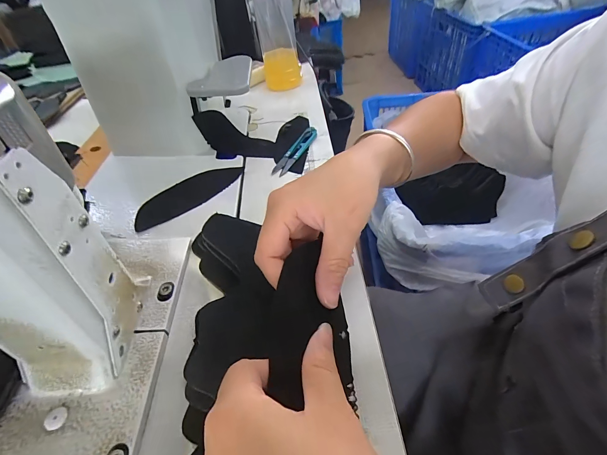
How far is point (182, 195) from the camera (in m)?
0.345
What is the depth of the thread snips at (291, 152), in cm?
39.8
